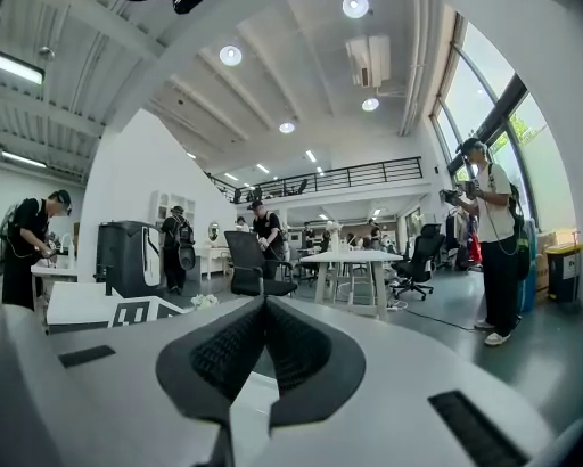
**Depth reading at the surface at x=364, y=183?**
Approx. 5.36 m.

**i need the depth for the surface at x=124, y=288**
Approx. 1.40 m.

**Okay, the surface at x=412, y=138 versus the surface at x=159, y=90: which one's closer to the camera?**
The surface at x=159, y=90.

